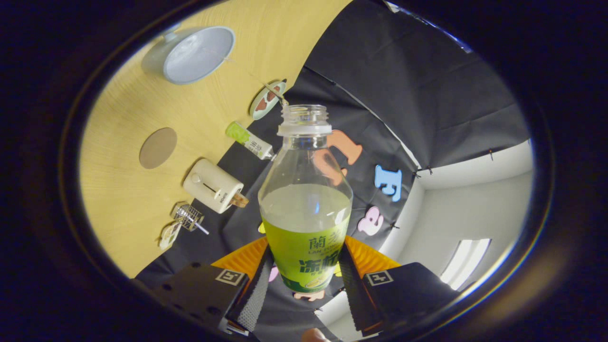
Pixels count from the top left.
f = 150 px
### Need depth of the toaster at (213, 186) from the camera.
approximately 39.2 cm

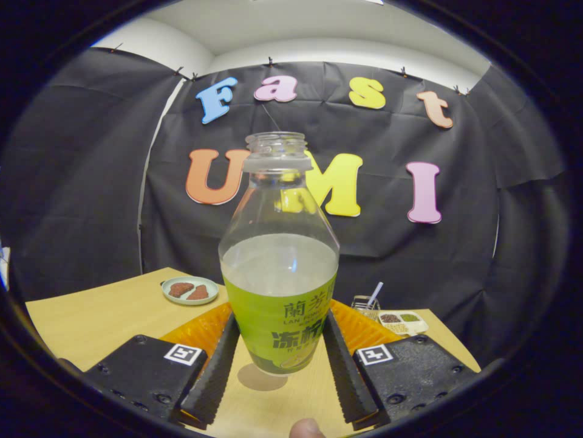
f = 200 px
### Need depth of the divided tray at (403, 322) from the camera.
approximately 45.1 cm

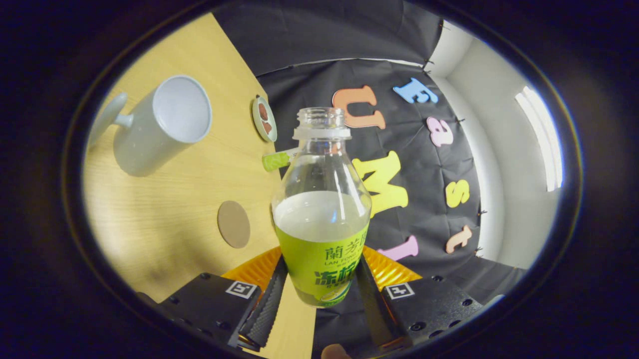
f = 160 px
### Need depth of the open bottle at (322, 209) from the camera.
approximately 8.3 cm

